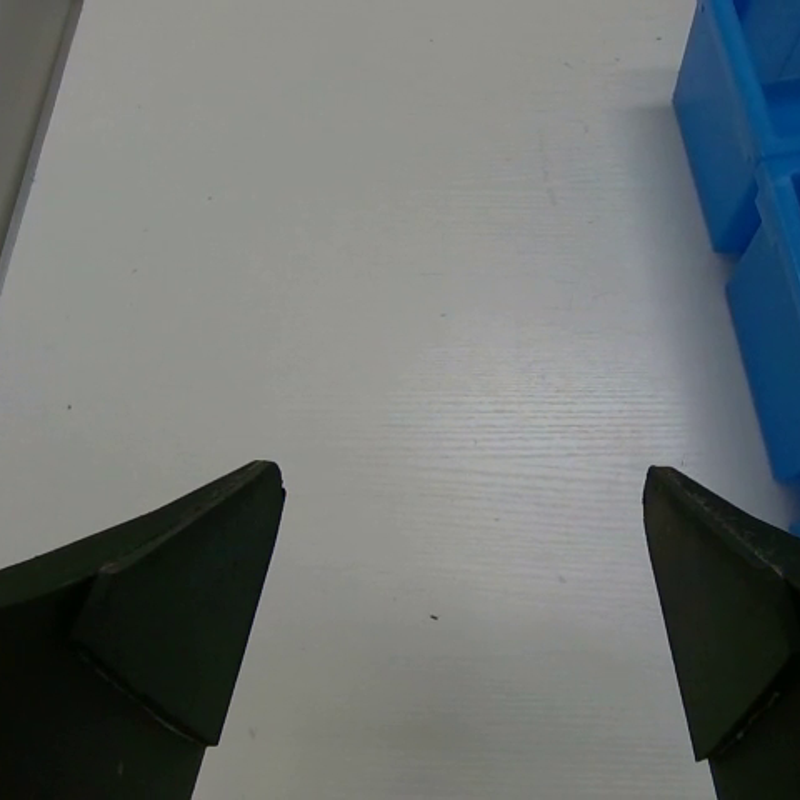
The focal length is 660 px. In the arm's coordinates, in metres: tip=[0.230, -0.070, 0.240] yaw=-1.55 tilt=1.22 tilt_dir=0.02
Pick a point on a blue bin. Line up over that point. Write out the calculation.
Blue bin: pixel (782, 75)
Going straight down, the gripper lands at: (477, 572)
Offset right in the image ≈ 0.211 m
Offset up in the image ≈ 0.335 m
Image right, in the arm's axes = (cos(yaw), sin(yaw)) = (cos(-1.55), sin(-1.55)) = (0.021, -1.000)
Image up, in the arm's axes = (-sin(yaw), cos(yaw)) = (1.000, 0.021)
Move = offset right × image right + offset up × image up = 0.211 × (0.021, -1.000) + 0.335 × (1.000, 0.021) = (0.339, -0.204) m
Target = tip + move = (0.230, -0.070) + (0.339, -0.204) = (0.569, -0.274) m
Distance to move = √(0.339² + (-0.204)²) = 0.396 m
Lined up to begin with (within 0.02 m)? 0.396 ≥ 0.02, so no
